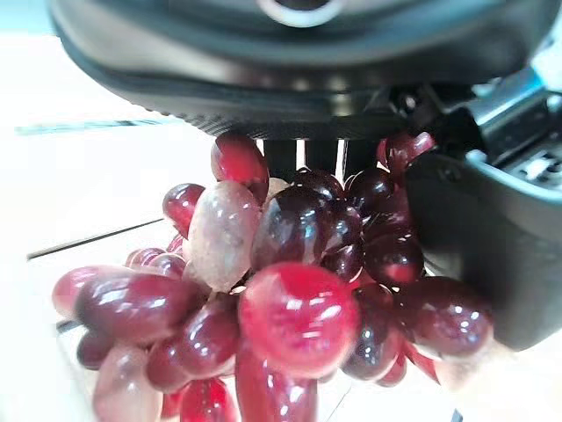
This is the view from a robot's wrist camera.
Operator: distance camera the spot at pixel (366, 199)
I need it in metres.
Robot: About 0.102m from the camera.
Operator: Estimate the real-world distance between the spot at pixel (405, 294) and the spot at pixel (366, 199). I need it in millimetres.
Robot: 41mm
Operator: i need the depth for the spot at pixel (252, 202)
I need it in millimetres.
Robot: Estimated at 75mm.
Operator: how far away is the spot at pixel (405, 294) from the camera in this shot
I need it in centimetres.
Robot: Approximately 7.2cm.
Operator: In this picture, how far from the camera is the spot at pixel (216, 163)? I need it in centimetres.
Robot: Approximately 8.3cm.
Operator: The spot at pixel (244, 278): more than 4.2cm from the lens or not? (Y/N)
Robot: Y
